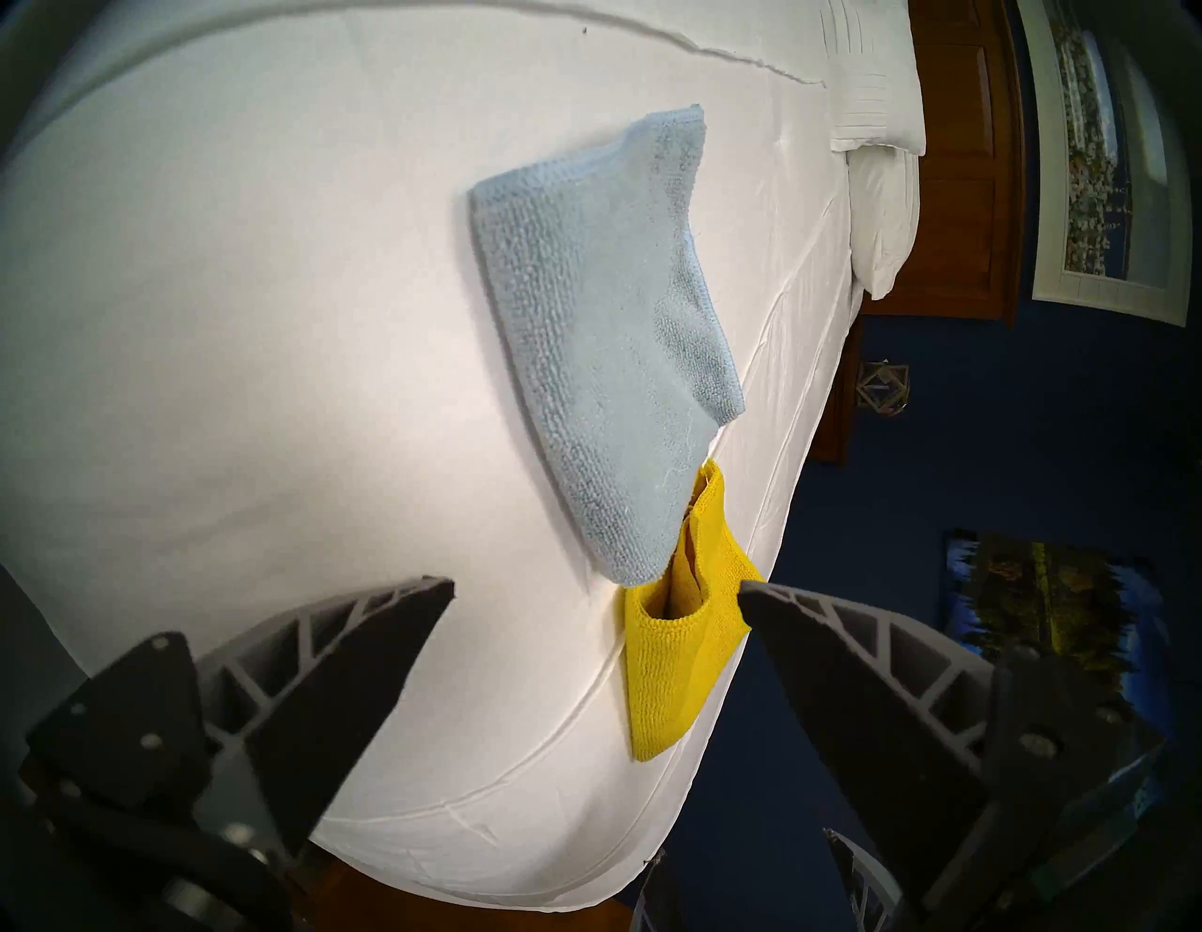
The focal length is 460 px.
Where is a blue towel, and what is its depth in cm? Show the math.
Pixel: (620, 354)
Opposite edges: (583, 152), (676, 539)
Span in pixels = sqrt((676 - 583)**2 + (539 - 152)**2) = 398 px
Physical span ~ 14.7 cm
Distance from the camera = focal length * physical span / span in pixels = 460 * 14.7 / 398 = 17.0 cm
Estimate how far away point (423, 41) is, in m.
0.087
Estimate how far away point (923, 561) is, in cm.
142.5
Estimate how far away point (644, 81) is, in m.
0.184
